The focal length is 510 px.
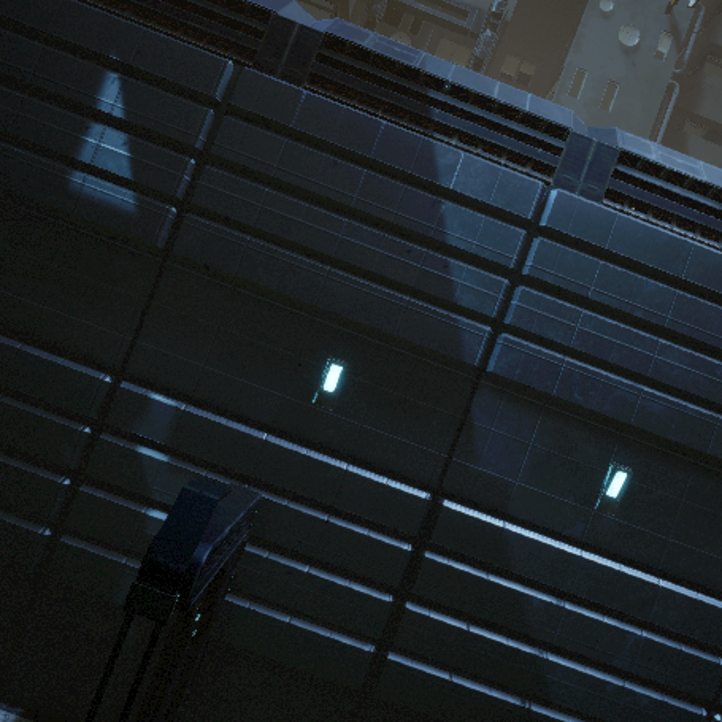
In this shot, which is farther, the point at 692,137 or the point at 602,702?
the point at 692,137

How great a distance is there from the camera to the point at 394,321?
9.05 m

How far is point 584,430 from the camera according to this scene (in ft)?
30.2

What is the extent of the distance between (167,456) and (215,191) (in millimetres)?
4716

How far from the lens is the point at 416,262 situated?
30.1ft

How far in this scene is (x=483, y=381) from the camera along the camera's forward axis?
9227mm

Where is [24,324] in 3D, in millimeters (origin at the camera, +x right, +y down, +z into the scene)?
(-5926, -610, 9028)

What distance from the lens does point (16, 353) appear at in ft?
28.7

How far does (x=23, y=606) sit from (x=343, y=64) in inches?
449

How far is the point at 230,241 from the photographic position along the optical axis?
29.8 ft

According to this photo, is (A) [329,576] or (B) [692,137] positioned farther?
(B) [692,137]

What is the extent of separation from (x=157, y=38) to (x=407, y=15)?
17.5 metres

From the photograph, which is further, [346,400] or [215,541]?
[346,400]

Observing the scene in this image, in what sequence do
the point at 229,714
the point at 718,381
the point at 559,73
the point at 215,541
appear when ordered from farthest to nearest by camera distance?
the point at 559,73
the point at 718,381
the point at 229,714
the point at 215,541

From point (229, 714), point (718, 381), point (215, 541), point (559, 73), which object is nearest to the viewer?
point (215, 541)

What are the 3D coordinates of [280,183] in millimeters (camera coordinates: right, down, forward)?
(-1435, -3112, 9276)

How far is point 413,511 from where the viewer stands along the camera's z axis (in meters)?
8.74

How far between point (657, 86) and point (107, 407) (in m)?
26.1

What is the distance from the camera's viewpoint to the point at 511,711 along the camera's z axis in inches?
333

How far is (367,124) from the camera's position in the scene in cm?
939

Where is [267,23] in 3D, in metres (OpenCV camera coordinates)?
(-1.76, -6.30, 10.05)

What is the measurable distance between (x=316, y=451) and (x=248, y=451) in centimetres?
120

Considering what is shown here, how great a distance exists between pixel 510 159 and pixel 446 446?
18.7 ft
